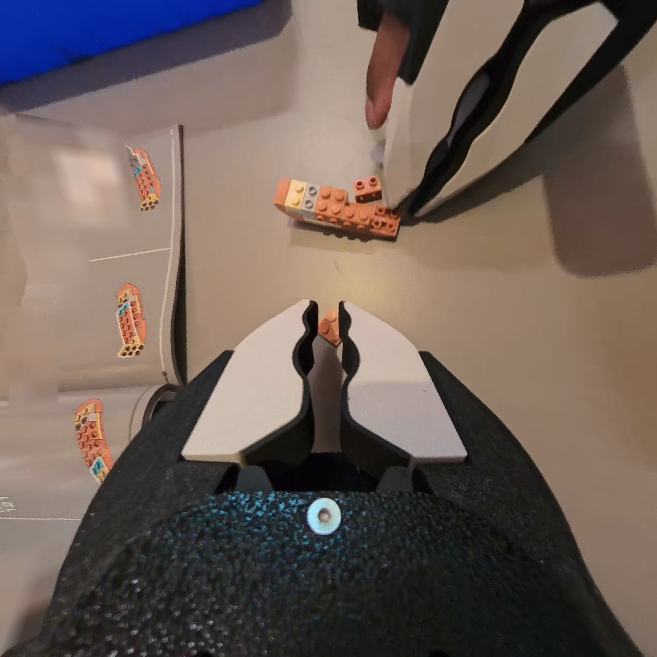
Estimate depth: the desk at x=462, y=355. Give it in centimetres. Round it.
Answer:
About 15cm.
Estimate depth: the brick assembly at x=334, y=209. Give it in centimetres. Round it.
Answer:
About 15cm.
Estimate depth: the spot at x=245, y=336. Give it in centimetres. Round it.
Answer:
About 18cm.
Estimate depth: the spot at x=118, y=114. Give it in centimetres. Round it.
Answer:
About 21cm.
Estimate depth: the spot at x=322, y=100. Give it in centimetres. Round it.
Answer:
About 18cm.
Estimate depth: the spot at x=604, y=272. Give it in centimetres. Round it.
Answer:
About 14cm.
